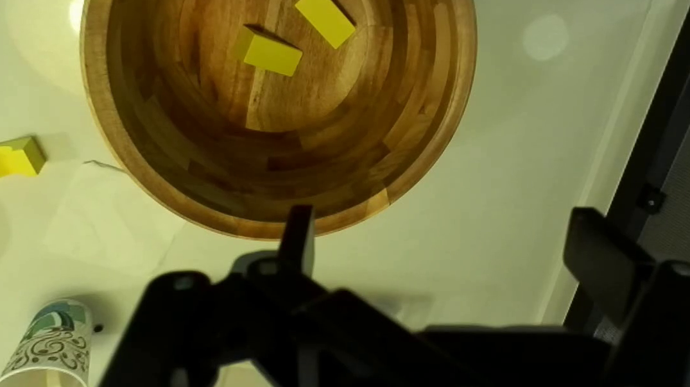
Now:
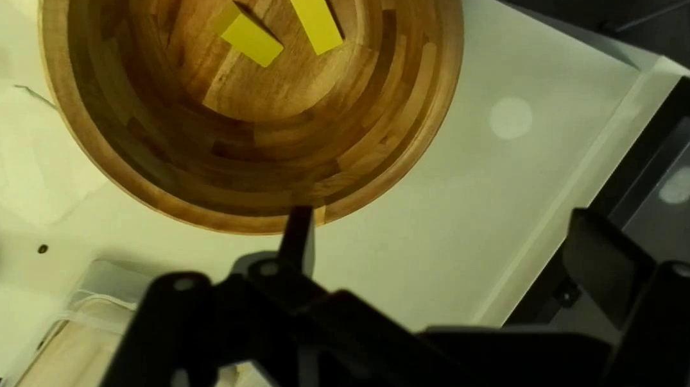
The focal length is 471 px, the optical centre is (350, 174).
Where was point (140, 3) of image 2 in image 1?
[165, 56]
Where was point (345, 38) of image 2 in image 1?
[356, 24]
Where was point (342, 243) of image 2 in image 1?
[412, 216]
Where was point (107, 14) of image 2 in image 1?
[141, 77]
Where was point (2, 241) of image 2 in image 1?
[118, 298]
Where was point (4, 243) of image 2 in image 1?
[120, 299]
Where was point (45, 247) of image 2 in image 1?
hidden
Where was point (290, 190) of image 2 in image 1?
[349, 182]
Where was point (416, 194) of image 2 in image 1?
[469, 149]
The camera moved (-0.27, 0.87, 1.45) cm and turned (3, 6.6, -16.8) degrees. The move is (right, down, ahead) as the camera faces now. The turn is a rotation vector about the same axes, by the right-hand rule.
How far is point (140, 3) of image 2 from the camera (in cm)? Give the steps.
Match in image 1: (165, 56)
Lens distortion: small
Without the rotation = (165, 56) rotated by (-3, -6.6, 16.8) degrees = (144, 19)
Shift in y = 19 - 3 = 16 px
Pixels from centre = 19 - 174 = -155 px
Depth = (focal length · move down - pixels from centre · move ahead) / shift = (471 · 0.87 - (-155) · 1.45) / 16 = (409.77 - (-224.75)) / 16 = 634.52 / 16 = 39.7 cm
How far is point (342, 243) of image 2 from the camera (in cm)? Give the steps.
Match in image 1: (412, 216)
Lens distortion: small
Without the rotation = (412, 216) rotated by (-3, -6.6, 16.8) degrees = (340, 249)
Shift in y = 249 - 243 = 6 px, too small to triangulate
Estimated depth ≈ 62.2 cm
